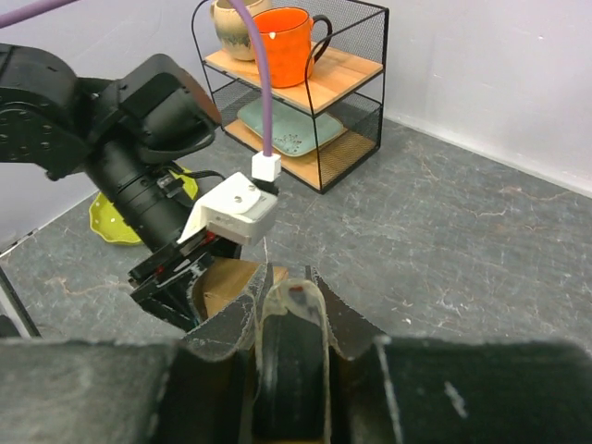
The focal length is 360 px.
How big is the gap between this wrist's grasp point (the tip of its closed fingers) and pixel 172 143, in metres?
0.188

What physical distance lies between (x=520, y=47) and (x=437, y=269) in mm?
349

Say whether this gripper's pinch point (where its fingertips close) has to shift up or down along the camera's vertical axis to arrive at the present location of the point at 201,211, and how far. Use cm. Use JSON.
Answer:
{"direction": "up", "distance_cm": 2.9}

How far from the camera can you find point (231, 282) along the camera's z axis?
314mm

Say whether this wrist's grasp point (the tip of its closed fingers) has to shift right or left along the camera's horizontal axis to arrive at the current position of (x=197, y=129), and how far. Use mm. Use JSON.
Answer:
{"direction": "left", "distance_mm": 75}

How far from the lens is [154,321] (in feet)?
1.679

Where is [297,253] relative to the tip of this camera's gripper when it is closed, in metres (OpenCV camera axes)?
(0.007, 0.027, 0.408)

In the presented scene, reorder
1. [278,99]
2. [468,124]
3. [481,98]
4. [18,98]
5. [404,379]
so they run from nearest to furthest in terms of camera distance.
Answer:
[404,379]
[18,98]
[278,99]
[481,98]
[468,124]

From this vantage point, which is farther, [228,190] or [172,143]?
[172,143]

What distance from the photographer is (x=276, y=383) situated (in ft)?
0.263

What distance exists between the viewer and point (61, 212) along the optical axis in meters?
0.716

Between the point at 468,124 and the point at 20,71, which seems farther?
the point at 468,124

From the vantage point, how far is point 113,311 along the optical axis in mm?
531

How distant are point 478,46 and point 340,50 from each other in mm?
216

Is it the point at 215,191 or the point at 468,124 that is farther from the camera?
the point at 468,124

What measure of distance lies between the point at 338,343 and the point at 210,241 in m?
0.226

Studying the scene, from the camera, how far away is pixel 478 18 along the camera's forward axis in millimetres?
539

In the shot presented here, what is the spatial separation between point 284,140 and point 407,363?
26.90 inches

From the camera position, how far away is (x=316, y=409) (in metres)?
0.079

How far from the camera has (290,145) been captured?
68.2 cm

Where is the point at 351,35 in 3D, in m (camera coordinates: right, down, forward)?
(0.092, -0.298, 0.572)

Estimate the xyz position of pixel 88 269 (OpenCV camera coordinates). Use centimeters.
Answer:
(-33.7, 7.6, 58.7)

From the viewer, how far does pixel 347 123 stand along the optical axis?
2.270 ft

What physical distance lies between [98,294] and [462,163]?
25.27 inches

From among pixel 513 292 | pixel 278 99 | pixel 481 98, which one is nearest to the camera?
pixel 513 292

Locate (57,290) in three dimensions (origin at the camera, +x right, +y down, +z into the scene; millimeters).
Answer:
(-375, 108, 567)

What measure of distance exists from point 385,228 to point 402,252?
0.053 metres
